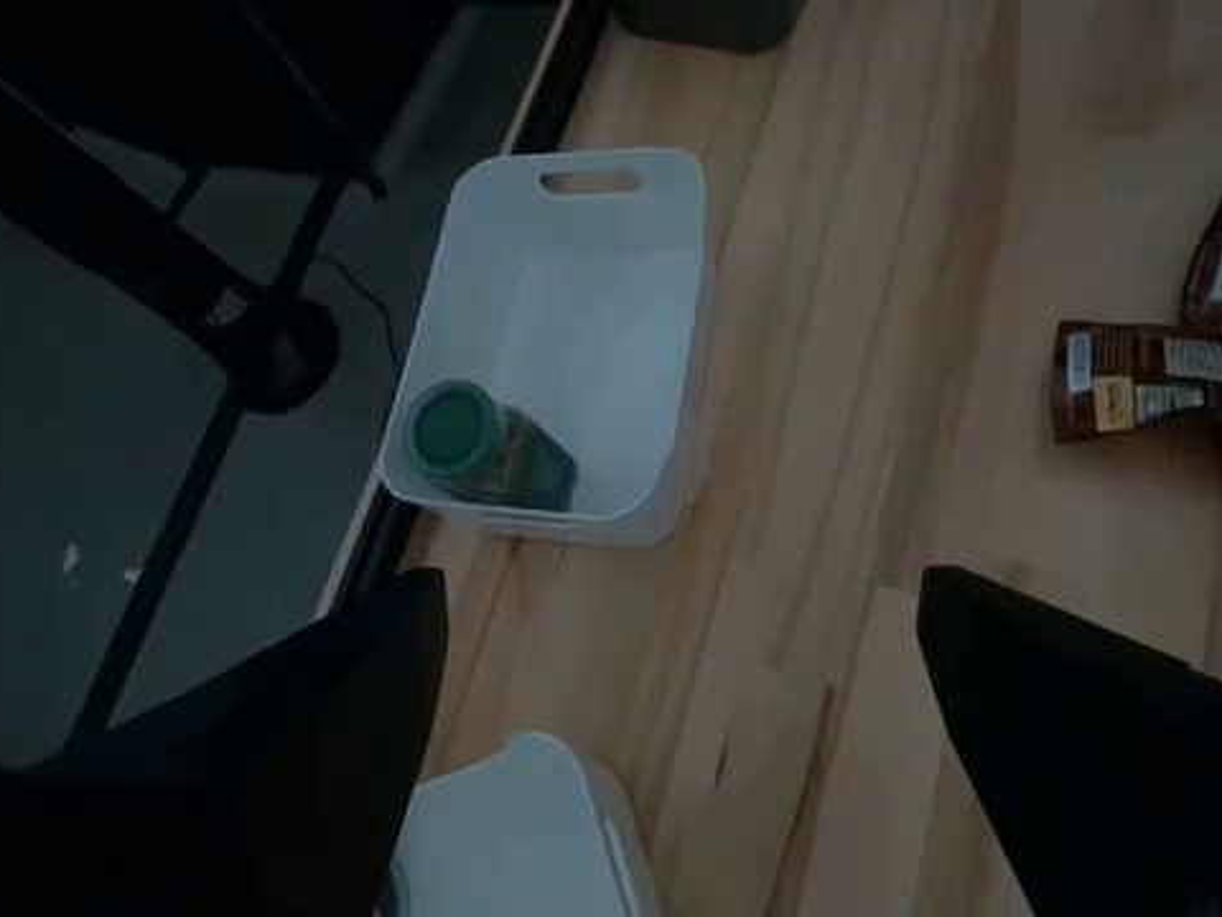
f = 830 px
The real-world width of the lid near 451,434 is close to 4.1 cm.
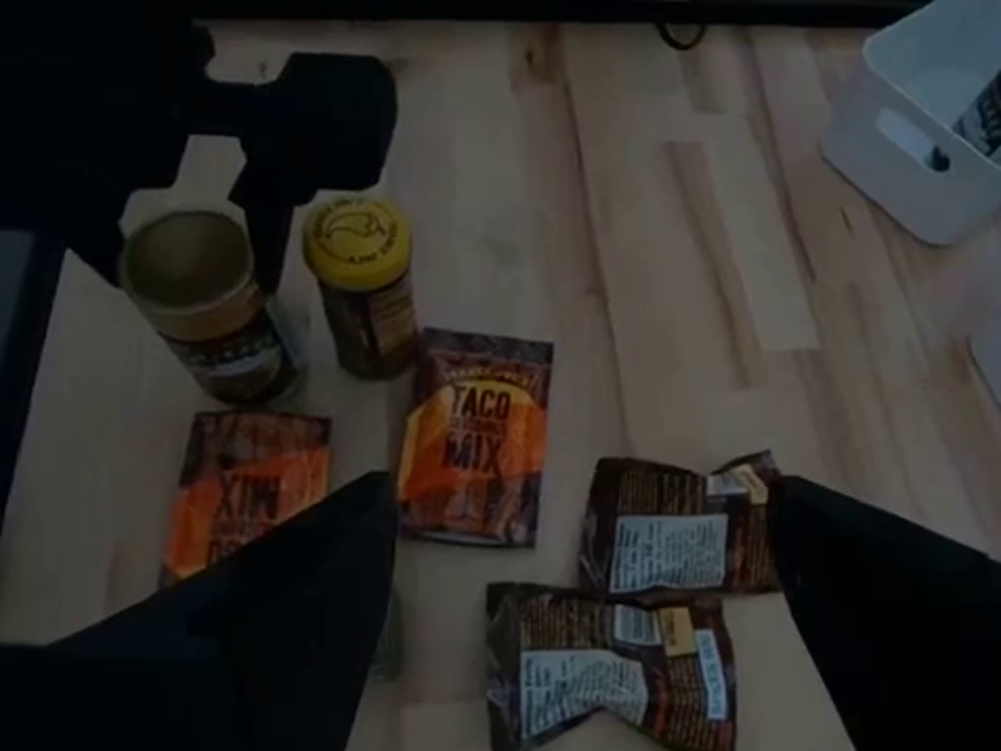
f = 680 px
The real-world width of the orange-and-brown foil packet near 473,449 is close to 7.6 cm.
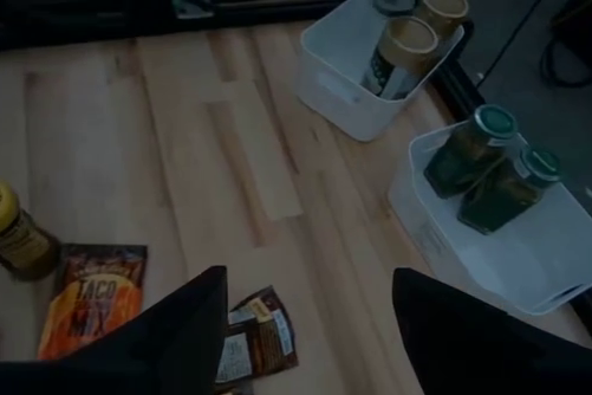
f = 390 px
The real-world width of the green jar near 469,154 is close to 5.2 cm.
